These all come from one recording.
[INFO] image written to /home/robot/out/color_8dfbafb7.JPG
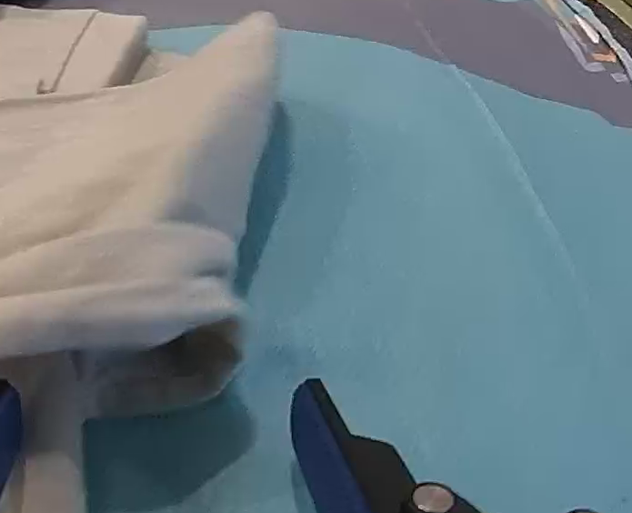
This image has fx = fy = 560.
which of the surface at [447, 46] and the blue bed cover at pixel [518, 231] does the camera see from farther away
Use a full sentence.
Between the surface at [447, 46] and the blue bed cover at pixel [518, 231], the object deeper in the scene is the surface at [447, 46].
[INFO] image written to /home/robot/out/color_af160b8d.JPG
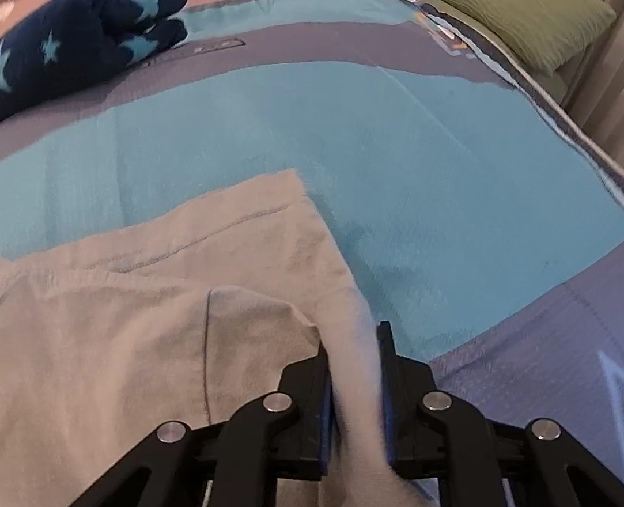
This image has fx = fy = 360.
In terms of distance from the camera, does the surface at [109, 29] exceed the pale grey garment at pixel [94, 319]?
yes
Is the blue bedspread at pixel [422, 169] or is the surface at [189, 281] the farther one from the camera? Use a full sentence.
Between the blue bedspread at pixel [422, 169] and the surface at [189, 281], the object deeper in the scene is the blue bedspread at pixel [422, 169].
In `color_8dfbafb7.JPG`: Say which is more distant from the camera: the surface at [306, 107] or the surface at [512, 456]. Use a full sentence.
Measured from the camera, the farther of the surface at [306, 107] and the surface at [512, 456] is the surface at [306, 107].
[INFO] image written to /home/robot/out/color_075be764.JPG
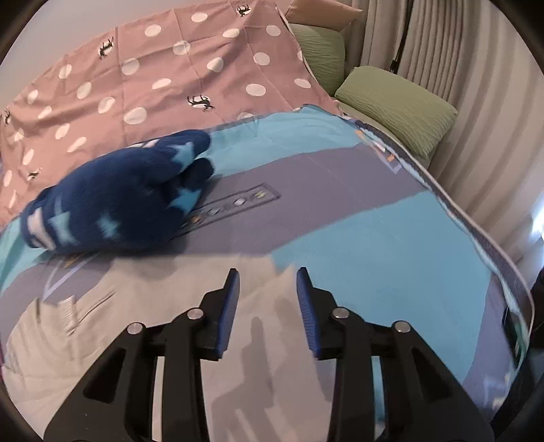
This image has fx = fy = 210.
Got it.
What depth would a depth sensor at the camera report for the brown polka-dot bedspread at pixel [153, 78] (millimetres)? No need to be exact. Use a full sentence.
The brown polka-dot bedspread at pixel [153, 78] appears at a camera distance of 507 millimetres.
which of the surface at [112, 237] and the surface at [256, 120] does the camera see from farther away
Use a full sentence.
Given the surface at [112, 237] and the surface at [256, 120], the farther one from the lens is the surface at [256, 120].
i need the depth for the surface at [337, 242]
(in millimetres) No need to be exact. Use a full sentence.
The range from the camera to the surface at [337, 242] is 203 millimetres.
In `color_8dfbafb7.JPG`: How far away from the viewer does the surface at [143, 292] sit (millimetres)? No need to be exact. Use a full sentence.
The camera is separated from the surface at [143, 292] by 115 millimetres.
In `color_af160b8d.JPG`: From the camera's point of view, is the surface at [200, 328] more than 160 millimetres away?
no
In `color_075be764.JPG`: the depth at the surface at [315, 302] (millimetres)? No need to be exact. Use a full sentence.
The camera is separated from the surface at [315, 302] by 88 millimetres.
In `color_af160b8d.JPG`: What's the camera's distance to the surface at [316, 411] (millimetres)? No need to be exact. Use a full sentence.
From the lens, the surface at [316, 411] is about 78 millimetres away.
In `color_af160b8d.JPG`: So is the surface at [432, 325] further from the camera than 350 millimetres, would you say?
no
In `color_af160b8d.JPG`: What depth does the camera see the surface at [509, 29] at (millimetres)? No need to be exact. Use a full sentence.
The range from the camera to the surface at [509, 29] is 605 millimetres.
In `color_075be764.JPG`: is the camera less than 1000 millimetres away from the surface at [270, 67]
yes
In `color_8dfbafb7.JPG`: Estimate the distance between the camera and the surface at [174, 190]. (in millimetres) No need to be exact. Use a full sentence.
The z-distance from the camera to the surface at [174, 190] is 138 millimetres.
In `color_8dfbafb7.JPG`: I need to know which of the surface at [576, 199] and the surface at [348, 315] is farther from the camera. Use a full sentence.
Of the surface at [576, 199] and the surface at [348, 315], the one sitting further away is the surface at [576, 199].
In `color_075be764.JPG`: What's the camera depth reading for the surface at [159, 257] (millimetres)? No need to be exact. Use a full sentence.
The distance from the camera to the surface at [159, 257] is 175 millimetres.
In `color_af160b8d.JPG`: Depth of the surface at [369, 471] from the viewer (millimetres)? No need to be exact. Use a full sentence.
The range from the camera to the surface at [369, 471] is 71 millimetres.
